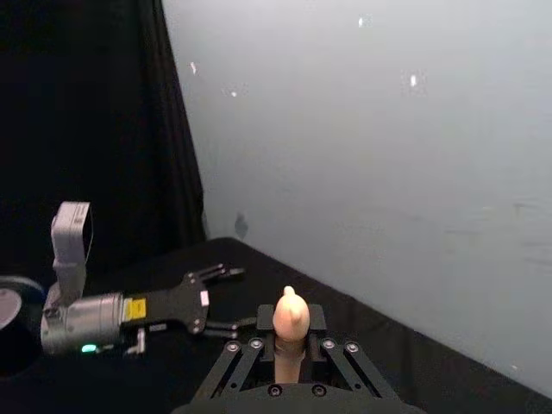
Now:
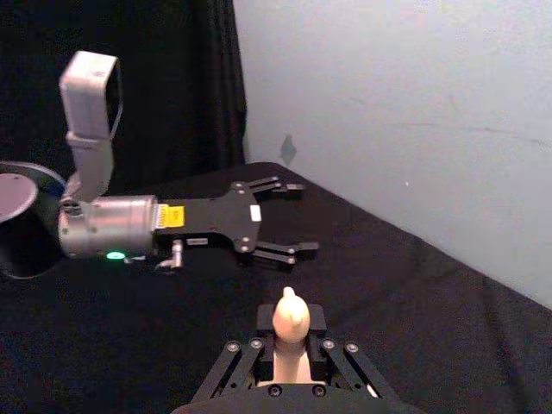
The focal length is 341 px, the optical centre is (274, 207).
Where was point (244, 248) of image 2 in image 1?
[196, 330]
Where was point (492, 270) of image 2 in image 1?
[408, 319]
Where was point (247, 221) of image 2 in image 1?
[198, 305]
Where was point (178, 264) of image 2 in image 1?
[142, 349]
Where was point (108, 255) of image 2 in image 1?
[82, 349]
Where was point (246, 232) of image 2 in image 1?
[197, 315]
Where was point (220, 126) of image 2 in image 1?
[179, 208]
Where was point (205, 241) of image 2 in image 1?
[164, 326]
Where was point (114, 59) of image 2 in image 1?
[88, 205]
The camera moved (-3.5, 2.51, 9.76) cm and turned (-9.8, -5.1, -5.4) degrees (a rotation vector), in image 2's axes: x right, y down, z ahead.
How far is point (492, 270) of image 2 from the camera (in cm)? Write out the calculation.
Match in image 1: (408, 319)
Lens distortion: small
Corrected for the turn = (408, 319) rotated by (9.8, 5.1, 5.4) degrees = (429, 273)
Shift in x = 429 - 492 = -63 px
Pixels from centre = 429 - 274 = 155 px
Depth = (focal length × move right - pixels from centre × move ahead) / shift = (341 × (-3.5) - 155 × 9.76) / (-63) = (-1193.5 - 1512.8) / (-63) = -2706.3 / (-63) = 43.0 cm
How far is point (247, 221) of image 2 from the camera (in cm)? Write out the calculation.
Match in image 1: (198, 305)
Lens distortion: small
Corrected for the turn = (198, 305) rotated by (9.8, 5.1, 5.4) degrees = (225, 237)
Shift in x = 225 - 247 = -22 px
Pixels from centre = 225 - 274 = -49 px
Depth = (focal length × move right - pixels from centre × move ahead) / shift = (341 × (-3.5) - (-49) × 9.76) / (-22) = (-1193.5 - (-478.24)) / (-22) = -715.26 / (-22) = 32.5 cm
